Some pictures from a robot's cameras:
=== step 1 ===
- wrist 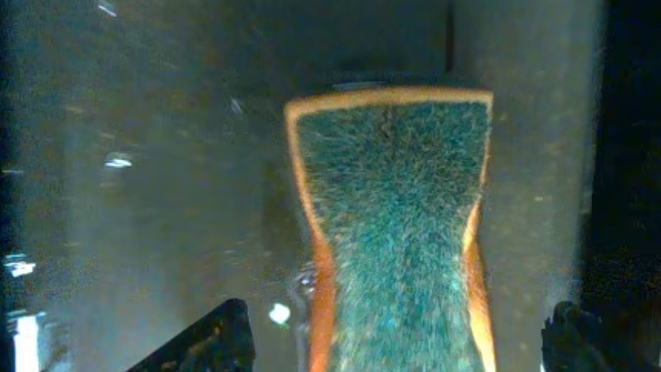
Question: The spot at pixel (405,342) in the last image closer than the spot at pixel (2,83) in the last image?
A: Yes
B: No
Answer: A

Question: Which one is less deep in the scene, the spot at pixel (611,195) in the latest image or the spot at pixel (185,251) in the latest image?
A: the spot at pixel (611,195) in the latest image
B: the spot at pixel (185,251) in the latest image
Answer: A

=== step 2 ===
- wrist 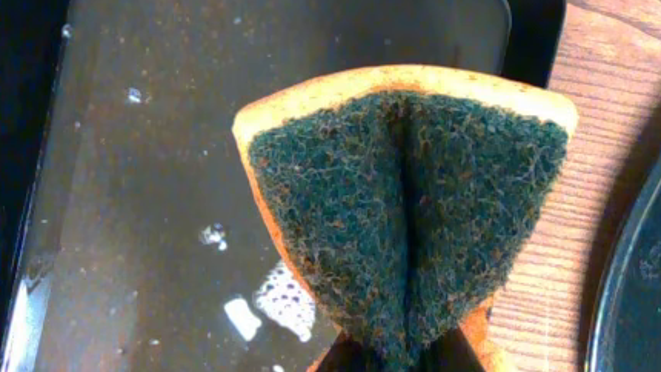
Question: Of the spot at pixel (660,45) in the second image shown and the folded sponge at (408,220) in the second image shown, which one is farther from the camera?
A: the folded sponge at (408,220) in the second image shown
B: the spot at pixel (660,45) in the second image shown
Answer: B

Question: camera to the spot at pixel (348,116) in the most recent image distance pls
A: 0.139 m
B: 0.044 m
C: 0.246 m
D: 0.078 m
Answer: D

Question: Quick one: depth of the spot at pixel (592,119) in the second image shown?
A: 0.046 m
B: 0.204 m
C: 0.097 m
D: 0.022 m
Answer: B

